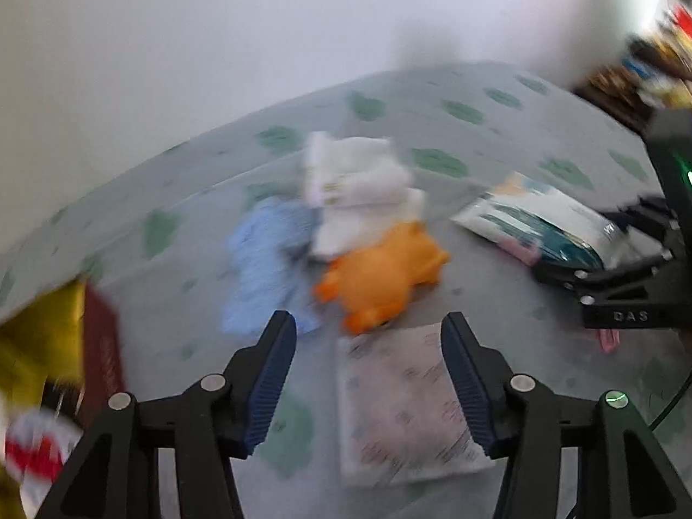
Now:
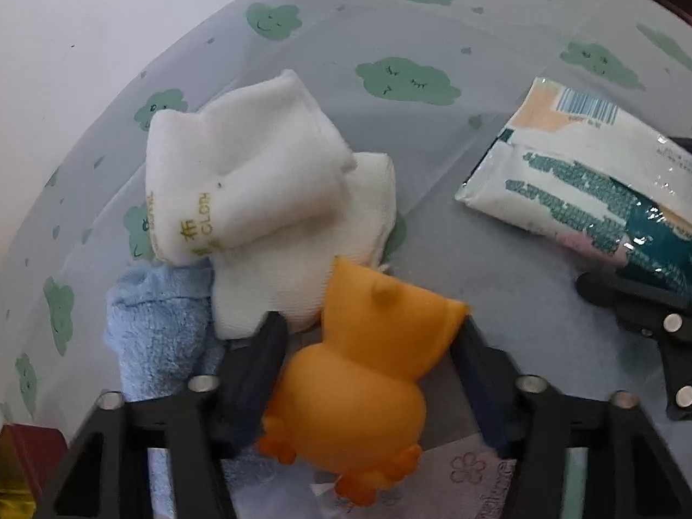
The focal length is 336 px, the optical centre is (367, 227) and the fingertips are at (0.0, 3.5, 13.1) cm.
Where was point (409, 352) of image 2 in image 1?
[414, 260]
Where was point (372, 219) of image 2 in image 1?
[411, 216]
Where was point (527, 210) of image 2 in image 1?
[488, 227]
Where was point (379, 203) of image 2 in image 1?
[416, 211]
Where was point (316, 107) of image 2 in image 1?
[396, 158]
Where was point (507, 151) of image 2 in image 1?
[483, 202]
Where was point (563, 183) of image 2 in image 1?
[510, 216]
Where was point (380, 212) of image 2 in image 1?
[416, 215]
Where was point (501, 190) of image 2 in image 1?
[477, 217]
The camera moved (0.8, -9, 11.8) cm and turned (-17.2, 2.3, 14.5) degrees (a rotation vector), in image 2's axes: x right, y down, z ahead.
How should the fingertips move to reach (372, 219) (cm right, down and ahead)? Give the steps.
Same point in image 1: (411, 216)
Lens distortion: small
Without the rotation = (411, 216) rotated by (17.2, -2.3, -14.5) degrees = (382, 102)
Parallax in y = 102 − 219 = -117 px
Pixels from centre = 102 − 227 = -125 px
Depth = (focal length × move down − pixels from centre × move ahead) ÷ parallax = (336 × (-9) − (-125) × 11.8) ÷ (-117) = (-3024 − (-1475)) ÷ (-117) = -1549 ÷ (-117) = 13.2 cm
Right of the camera = (x − centre x) × depth ÷ focal length = (372 − 367) × 13.2 ÷ 336 = 0.2 cm
Down from the camera = (y − centre y) × depth ÷ focal length = (219 − 227) × 13.2 ÷ 336 = -0.3 cm
Offset = (right, down, depth) − fingertips = (0.2, -0.3, 13.2) − (0.0, 3.5, 13.1) = (0.2, -3.8, 0.1) cm
Between the fingers? no
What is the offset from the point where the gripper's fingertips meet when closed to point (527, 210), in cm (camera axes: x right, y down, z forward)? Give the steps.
Same point in image 1: (488, 227)
Lens distortion: small
Without the rotation = (488, 227) rotated by (17.2, -2.3, -14.5) degrees = (463, 94)
Parallax in y = 94 − 210 = -116 px
Pixels from centre = 94 − 227 = -133 px
Depth = (focal length × move down − pixels from centre × move ahead) ÷ parallax = (336 × (-9) − (-133) × 11.8) ÷ (-116) = (-3024 − (-1569.4)) ÷ (-116) = -1454.6 ÷ (-116) = 12.5 cm
Right of the camera ≈ 6.5 cm
Down from the camera ≈ -0.7 cm
Offset = (right, down, depth) − fingertips = (6.5, -0.7, 12.5) − (0.0, 3.5, 13.1) = (6.5, -4.2, -0.6) cm
Between the fingers? no
